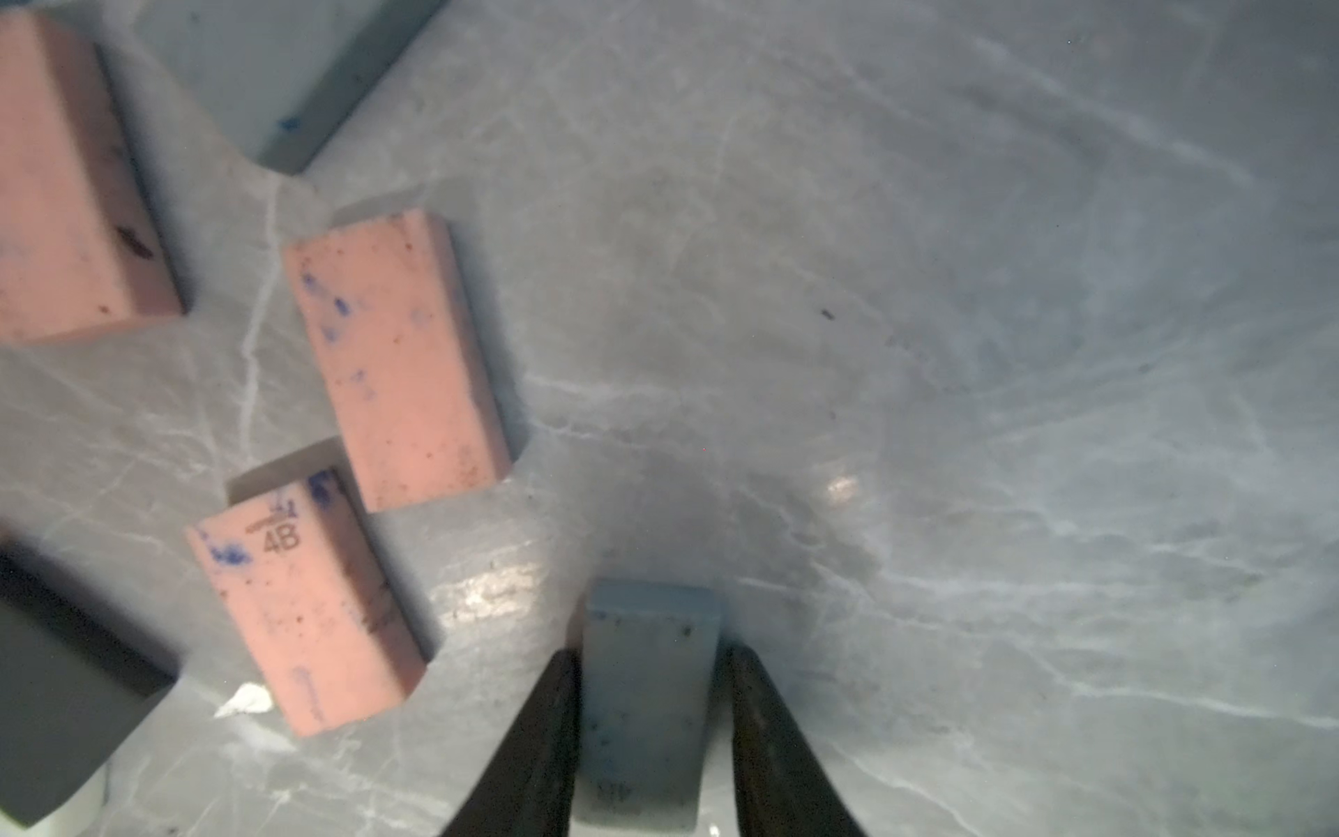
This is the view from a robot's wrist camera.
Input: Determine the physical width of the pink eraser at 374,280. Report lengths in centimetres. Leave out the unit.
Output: 2.6
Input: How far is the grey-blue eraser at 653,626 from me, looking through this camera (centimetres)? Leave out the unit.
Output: 8.6
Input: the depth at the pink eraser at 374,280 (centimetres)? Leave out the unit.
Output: 7.5
